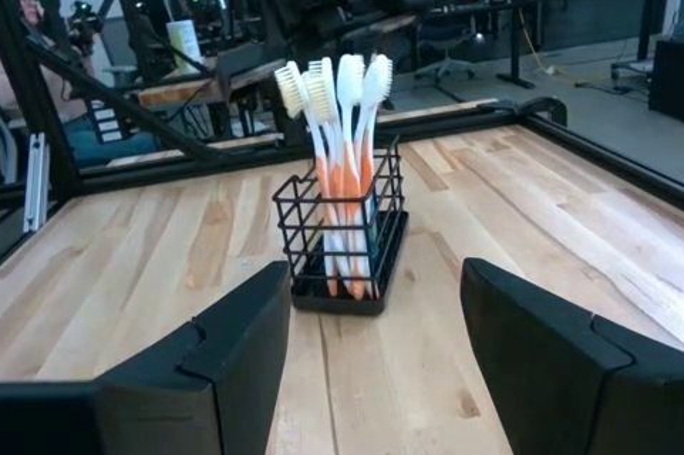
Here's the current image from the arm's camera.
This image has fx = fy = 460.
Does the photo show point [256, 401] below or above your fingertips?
Below
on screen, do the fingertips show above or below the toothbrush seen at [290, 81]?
Below
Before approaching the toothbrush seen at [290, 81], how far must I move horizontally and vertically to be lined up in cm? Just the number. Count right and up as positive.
(-4.3, +2.4)
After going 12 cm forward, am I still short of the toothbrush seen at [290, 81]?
Yes
